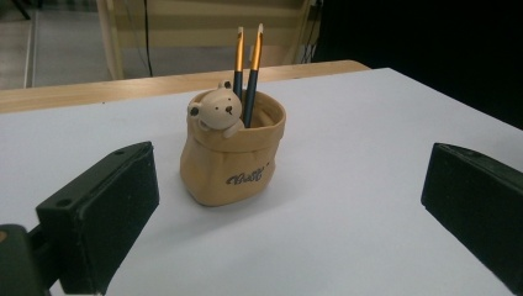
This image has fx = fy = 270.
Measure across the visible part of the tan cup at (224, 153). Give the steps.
Actual size ~ 8.9 cm
Opposite edges: (180, 168), (282, 135)
Size in pixels = sqrt((282 - 180)**2 + (168 - 135)**2) = 107 px
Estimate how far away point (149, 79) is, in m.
0.43
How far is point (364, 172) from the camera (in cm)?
29.9
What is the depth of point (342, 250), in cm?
21.3
